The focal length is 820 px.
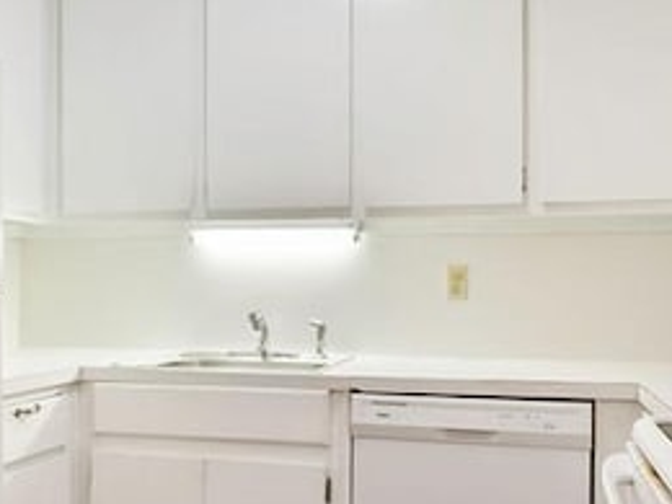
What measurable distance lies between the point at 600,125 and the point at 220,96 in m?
1.08

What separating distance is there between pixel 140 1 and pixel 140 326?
1.04 m

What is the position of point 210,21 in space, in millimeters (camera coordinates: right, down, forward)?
(-377, -682, 2460)

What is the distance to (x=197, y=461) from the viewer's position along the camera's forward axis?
2103 millimetres

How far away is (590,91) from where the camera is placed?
2237 mm

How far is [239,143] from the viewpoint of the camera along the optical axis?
7.99 ft

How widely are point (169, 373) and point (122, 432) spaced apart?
21 cm

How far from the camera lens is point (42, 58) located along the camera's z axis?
8.30ft

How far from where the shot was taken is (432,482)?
77.8 inches

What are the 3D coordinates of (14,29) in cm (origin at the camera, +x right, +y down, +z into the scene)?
(-94, -65, 238)

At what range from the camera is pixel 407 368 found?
2194mm

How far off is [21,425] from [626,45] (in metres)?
1.82

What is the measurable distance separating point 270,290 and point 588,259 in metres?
0.98

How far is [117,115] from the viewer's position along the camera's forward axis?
8.27 feet

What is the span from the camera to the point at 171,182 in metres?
2.48

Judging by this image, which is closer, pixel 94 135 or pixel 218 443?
pixel 218 443

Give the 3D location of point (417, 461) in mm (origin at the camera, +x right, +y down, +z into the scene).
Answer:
(198, 516, 1992)

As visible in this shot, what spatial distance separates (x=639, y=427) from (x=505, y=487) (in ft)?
2.11

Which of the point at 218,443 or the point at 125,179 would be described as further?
the point at 125,179

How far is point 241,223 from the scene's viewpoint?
7.93 ft
